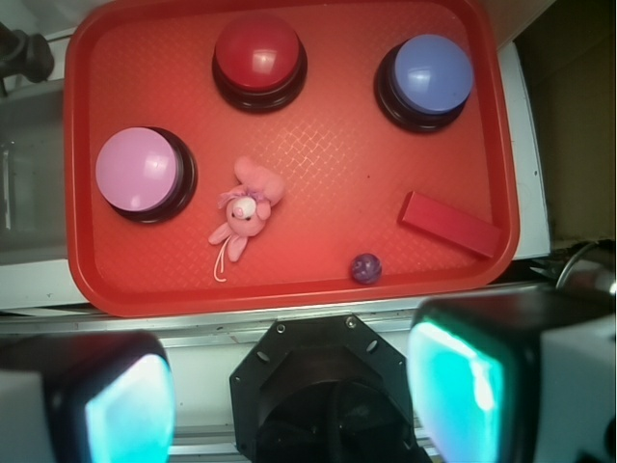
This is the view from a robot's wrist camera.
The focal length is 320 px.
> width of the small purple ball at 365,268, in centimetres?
2.7 cm
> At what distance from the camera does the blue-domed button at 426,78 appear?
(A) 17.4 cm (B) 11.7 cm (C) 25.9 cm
C
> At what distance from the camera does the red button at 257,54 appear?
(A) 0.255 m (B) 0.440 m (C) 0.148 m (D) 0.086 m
A
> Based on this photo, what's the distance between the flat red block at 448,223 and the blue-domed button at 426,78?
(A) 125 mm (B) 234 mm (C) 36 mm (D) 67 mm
A
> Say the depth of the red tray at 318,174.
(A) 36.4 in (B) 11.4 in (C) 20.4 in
B
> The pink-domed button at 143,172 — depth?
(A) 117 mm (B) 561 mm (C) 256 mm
C
